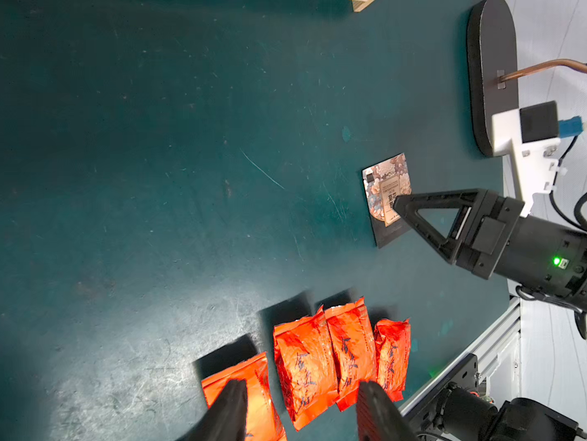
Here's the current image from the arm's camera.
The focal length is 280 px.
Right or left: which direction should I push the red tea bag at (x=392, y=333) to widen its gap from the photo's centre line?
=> Right.
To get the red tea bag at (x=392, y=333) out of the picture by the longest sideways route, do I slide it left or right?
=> Left.
